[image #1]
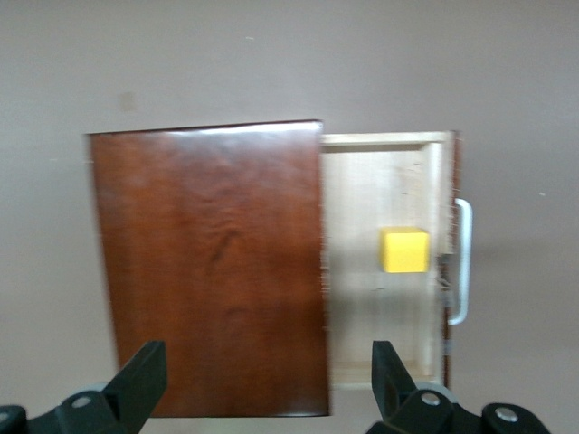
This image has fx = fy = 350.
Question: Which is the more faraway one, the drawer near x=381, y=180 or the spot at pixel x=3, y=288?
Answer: spot at pixel x=3, y=288

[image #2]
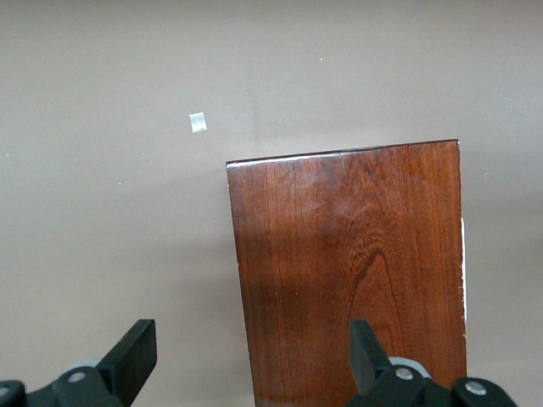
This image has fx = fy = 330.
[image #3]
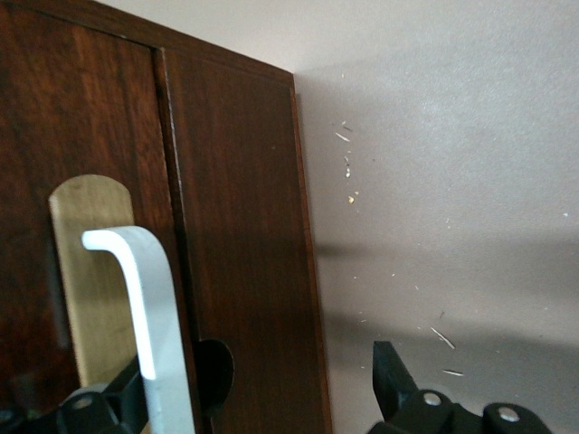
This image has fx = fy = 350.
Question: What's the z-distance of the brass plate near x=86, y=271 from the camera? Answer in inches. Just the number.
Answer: 5.1

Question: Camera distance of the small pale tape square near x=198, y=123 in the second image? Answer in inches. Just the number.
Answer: 21.4

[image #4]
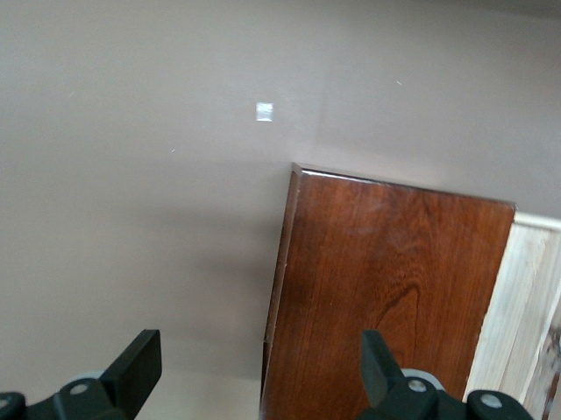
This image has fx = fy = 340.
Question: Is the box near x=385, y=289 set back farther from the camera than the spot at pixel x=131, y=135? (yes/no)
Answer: No.

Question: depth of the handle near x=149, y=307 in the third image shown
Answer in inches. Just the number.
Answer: 4.6

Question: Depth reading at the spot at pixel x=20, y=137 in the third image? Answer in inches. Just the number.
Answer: 4.6

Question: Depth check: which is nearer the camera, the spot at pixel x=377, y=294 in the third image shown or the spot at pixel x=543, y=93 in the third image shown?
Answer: spot at pixel x=543, y=93 in the third image shown

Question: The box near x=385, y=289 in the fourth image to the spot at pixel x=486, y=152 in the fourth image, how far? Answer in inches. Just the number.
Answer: 14.0

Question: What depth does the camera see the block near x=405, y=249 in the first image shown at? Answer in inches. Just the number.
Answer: 16.6

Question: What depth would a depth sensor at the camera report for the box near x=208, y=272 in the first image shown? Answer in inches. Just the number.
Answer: 15.5

